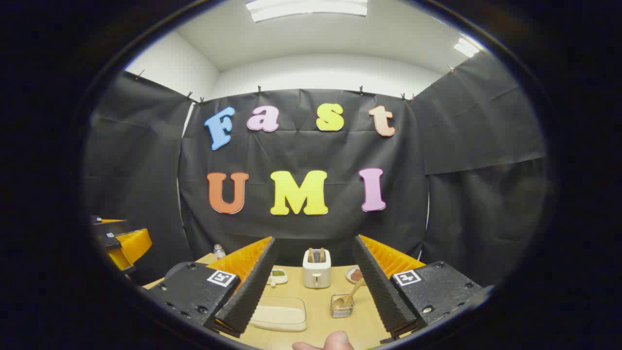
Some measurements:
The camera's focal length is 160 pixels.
So how far away from us is the point at 401,128 in this picture in meters? No need to be exact. Number only.
Answer: 1.02
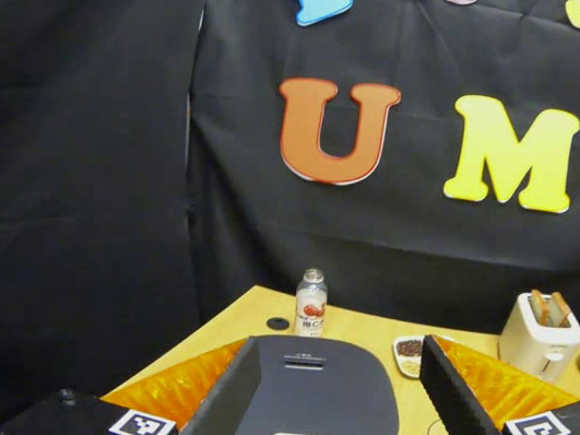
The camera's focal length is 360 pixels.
So how far away from us is the point at 371,280 in this picture in meters? No need to be exact. Number only.
Answer: 0.86
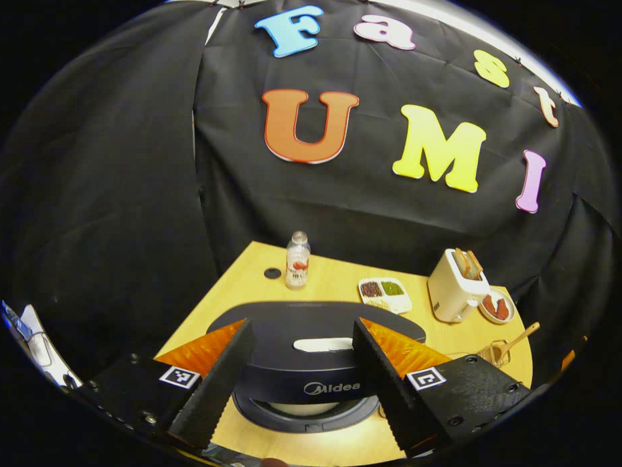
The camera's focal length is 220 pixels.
So how far away from us is the point at 200,146 in this picture in meters? No need to be exact. Number only.
Answer: 0.67
